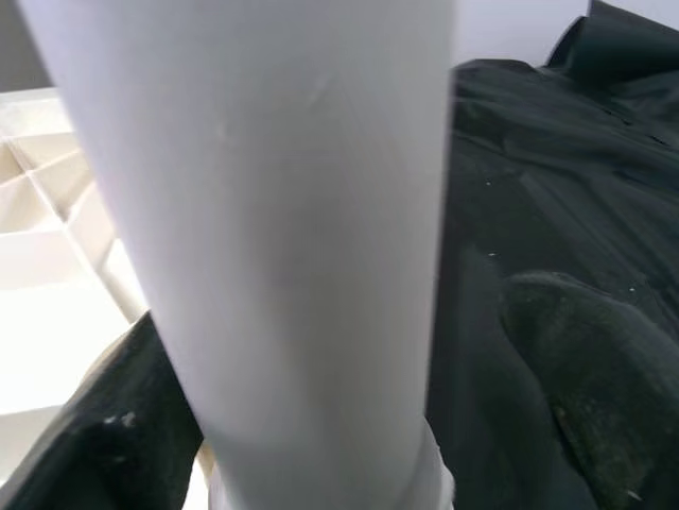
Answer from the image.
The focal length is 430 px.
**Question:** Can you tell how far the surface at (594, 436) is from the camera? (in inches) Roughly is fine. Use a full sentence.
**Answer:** The surface at (594, 436) sits 3 inches from the camera.

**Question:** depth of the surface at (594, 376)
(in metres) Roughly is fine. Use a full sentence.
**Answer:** The distance from the camera to the surface at (594, 376) is 0.07 metres.

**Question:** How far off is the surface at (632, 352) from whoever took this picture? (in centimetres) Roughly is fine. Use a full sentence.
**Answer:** The depth of the surface at (632, 352) is 6 centimetres.

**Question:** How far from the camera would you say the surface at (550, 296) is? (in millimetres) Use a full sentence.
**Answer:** In this image, the depth of the surface at (550, 296) is roughly 80 millimetres.

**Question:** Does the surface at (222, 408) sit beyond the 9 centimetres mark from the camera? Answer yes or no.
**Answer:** no

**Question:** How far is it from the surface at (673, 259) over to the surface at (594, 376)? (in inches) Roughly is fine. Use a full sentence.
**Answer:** Measured in 3D, the distance from the surface at (673, 259) to the surface at (594, 376) is 9 inches.

